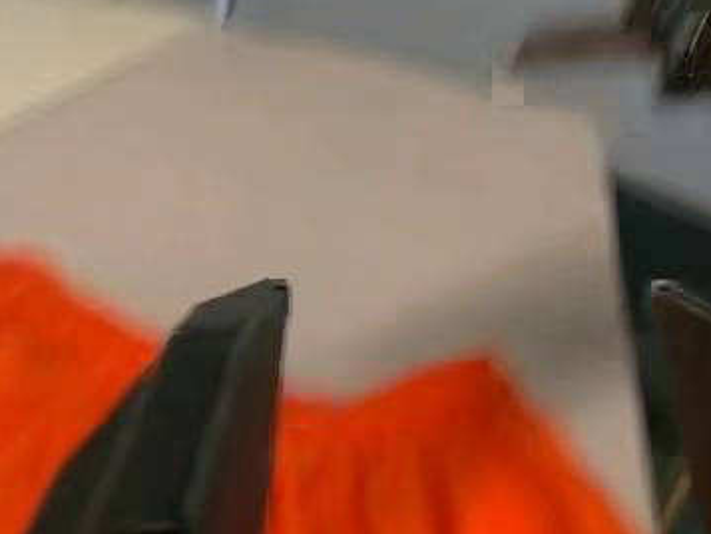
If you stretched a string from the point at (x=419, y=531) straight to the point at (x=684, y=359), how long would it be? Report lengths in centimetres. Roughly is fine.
17 cm
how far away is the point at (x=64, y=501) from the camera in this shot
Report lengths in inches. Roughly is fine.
3 in
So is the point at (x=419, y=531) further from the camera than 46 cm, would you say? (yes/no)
no
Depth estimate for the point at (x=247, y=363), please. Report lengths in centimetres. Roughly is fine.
8 cm
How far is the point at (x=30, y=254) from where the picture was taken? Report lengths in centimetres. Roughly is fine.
37 cm
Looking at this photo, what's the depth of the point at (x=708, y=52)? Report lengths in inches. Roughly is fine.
9 in
